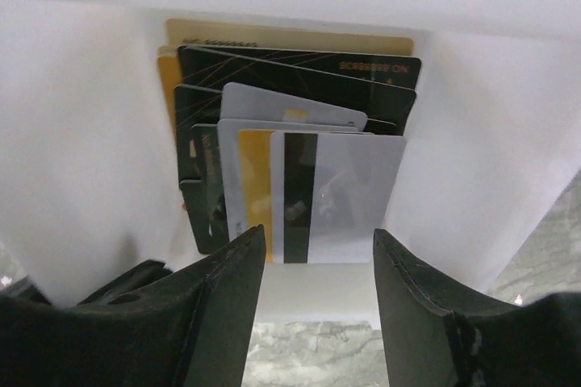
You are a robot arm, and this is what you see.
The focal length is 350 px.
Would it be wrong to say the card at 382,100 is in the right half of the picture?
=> no
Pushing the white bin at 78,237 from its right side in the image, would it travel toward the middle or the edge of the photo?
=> the edge
